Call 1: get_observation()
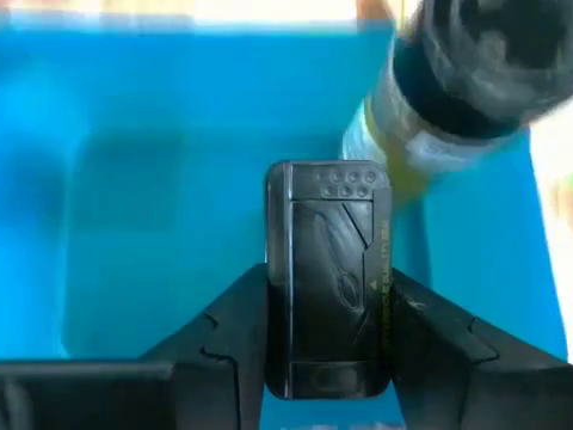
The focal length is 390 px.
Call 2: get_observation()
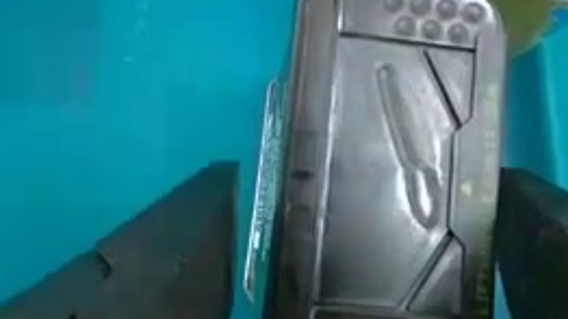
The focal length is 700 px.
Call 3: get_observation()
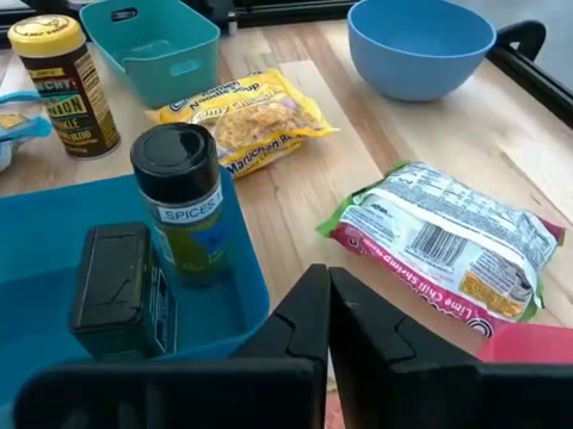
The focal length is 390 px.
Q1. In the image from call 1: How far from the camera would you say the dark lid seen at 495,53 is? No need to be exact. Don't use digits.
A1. Eighty-four millimetres.

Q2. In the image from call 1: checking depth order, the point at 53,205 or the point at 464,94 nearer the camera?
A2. The point at 464,94.

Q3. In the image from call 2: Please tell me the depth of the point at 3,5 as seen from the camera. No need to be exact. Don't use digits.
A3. One hundred eighty millimetres.

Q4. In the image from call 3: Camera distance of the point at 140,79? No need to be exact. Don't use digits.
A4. Three hundred seventy-two millimetres.

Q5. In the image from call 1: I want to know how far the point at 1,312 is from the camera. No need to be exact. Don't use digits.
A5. One hundred thirty-nine millimetres.

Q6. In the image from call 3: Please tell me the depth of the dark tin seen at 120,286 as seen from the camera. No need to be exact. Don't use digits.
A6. One hundred seventy-five millimetres.

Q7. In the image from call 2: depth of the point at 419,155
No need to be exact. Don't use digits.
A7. Ninety-seven millimetres.

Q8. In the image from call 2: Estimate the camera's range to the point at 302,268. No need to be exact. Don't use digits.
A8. Ninety-six millimetres.

